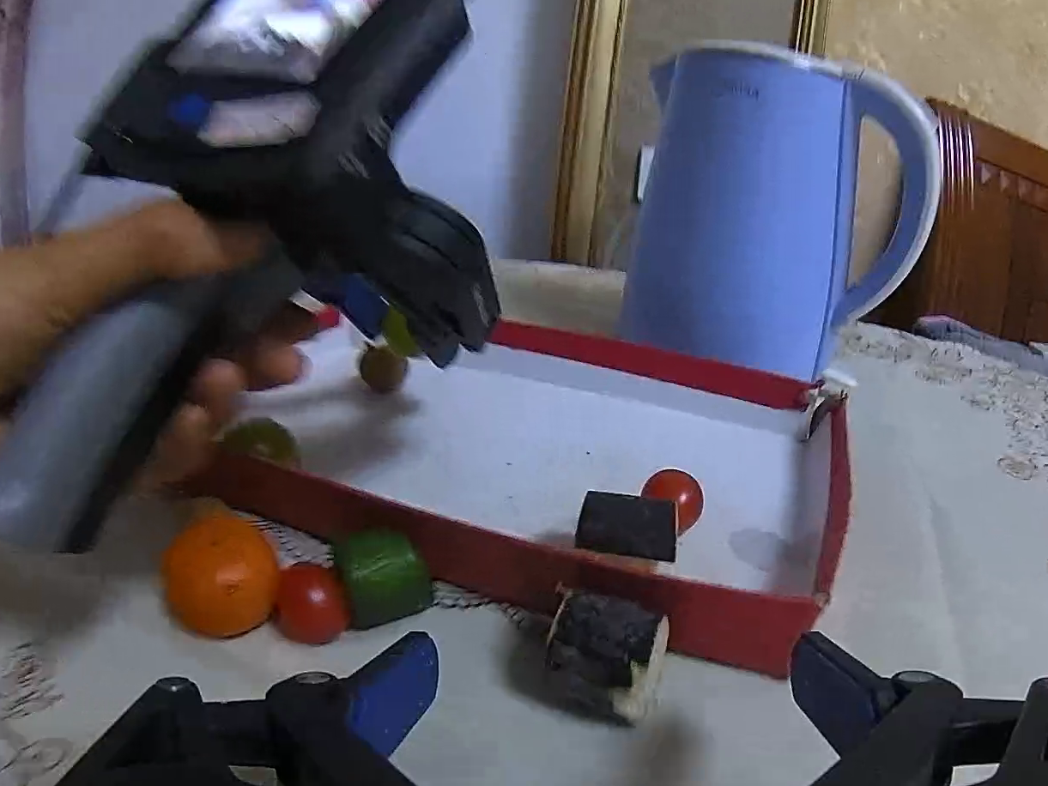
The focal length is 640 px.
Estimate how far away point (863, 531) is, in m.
0.290
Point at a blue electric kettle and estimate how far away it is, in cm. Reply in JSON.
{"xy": [739, 262], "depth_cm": 37.5}
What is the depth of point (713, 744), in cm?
18.0
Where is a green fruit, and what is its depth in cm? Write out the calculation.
Pixel: (386, 580)
Edges: (371, 530), (395, 619)
Apparent size = sqrt((395 - 371)**2 + (619 - 530)**2) = 92 px
Physical size ~ 3.0 cm
Distance from the camera = focal length * physical size / apparent size = 640 * 3.0 / 92 = 20.9 cm
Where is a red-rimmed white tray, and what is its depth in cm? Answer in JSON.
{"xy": [481, 460], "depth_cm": 30.0}
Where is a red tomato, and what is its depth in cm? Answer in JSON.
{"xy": [310, 607], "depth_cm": 18.6}
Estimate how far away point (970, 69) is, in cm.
90.2
